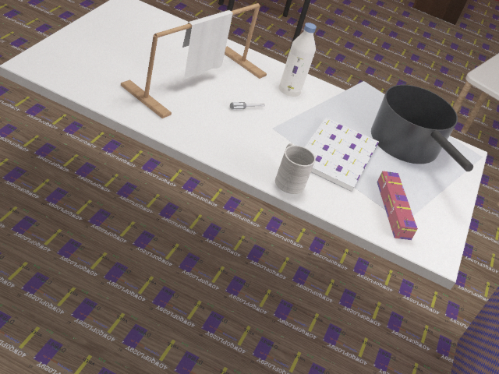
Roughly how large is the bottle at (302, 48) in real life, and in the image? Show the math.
True span ~ 21.0 cm
Edge pixels: (287, 95), (311, 23)
Span in the image = sqrt((311 - 287)**2 + (95 - 23)**2) = 76 px
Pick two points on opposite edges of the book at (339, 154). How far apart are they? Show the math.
True span ~ 15.7 cm
Edge pixels: (309, 139), (365, 167)
Span in the image = sqrt((365 - 309)**2 + (167 - 139)**2) = 63 px
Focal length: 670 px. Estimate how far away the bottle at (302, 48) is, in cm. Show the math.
Depth = focal length * true span / span in the image = 670 * 21.0 / 76 = 185.1 cm
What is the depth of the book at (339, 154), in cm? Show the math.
Depth = focal length * true span / span in the image = 670 * 15.7 / 63 = 167.0 cm
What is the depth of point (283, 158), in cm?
151.0
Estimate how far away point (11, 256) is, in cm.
213.8
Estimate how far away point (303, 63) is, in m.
1.782
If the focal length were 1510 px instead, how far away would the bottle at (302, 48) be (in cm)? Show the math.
Depth = focal length * true span / span in the image = 1510 * 21.0 / 76 = 417.2 cm
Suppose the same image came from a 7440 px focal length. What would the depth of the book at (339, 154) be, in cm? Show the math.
Depth = focal length * true span / span in the image = 7440 * 15.7 / 63 = 1854.1 cm
